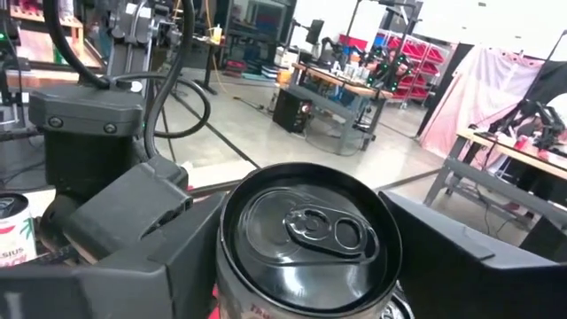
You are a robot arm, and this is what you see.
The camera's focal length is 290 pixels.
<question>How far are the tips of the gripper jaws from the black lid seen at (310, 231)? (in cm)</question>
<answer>2.3</answer>
